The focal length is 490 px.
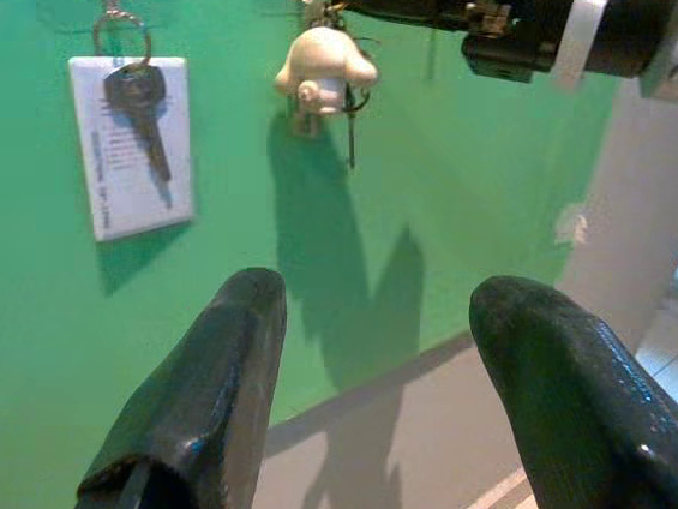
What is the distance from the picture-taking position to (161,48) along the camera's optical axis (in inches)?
8.50

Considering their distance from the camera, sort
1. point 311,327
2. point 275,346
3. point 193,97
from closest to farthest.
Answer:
point 275,346, point 193,97, point 311,327

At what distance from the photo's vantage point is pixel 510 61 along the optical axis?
17.8 centimetres

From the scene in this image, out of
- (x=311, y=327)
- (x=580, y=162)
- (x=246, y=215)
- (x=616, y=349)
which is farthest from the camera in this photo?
(x=580, y=162)

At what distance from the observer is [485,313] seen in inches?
3.80

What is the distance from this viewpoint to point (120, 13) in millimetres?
200

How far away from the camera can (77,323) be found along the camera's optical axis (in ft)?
0.838

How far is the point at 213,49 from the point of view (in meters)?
0.228

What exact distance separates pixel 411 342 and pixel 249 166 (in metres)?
0.236

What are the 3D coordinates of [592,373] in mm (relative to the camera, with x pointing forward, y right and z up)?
(65, 34, -16)

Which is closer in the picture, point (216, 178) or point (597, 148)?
point (216, 178)

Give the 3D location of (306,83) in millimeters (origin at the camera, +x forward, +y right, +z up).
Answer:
(222, -14, 77)

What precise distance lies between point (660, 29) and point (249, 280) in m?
0.163

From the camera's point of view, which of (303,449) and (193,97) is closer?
(193,97)

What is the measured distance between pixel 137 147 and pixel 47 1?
0.208 ft

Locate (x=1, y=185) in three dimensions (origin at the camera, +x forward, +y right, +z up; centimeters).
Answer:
(20.6, -14.1, 2.9)

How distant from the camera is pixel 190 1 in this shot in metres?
0.213

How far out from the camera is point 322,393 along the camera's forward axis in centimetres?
39.6

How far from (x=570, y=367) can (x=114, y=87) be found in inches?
8.17

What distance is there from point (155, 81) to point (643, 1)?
0.624 feet

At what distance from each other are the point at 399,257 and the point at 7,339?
24.7 centimetres

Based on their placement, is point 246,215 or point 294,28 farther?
point 246,215

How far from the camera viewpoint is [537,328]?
0.078m
